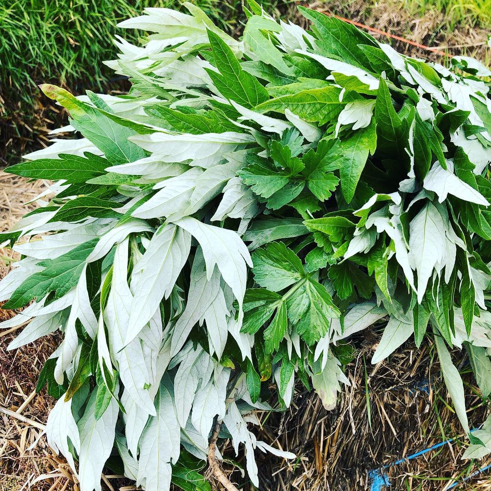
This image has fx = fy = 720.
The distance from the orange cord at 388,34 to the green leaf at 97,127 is 24.9 inches.
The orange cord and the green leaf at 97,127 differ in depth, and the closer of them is the green leaf.
